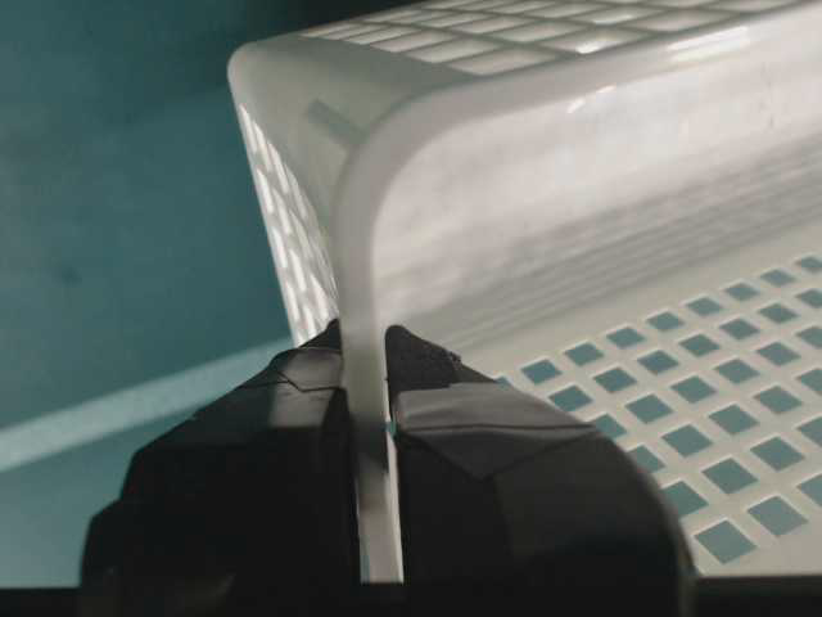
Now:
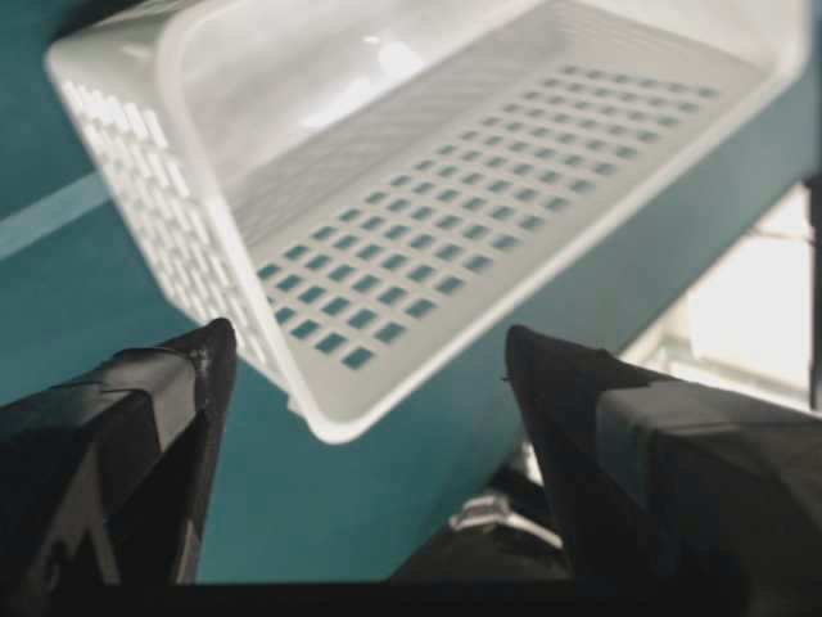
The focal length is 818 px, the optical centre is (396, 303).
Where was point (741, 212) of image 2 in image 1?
out of view
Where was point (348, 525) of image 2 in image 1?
out of view
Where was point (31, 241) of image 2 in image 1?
[163, 411]
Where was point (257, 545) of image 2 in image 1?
out of view
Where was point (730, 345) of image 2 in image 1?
out of view
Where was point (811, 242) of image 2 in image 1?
out of view
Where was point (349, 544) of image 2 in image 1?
out of view
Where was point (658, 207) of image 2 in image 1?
out of view
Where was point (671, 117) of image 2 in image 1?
out of view
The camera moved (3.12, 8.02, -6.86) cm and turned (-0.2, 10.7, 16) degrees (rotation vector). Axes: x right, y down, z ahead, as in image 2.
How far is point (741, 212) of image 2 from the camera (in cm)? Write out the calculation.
Match in image 1: out of view, so can't triangulate
Depth by eye: about 61.2 cm
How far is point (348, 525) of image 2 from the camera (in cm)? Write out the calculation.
Match in image 1: out of view, so can't triangulate
Depth by eye: about 44.4 cm
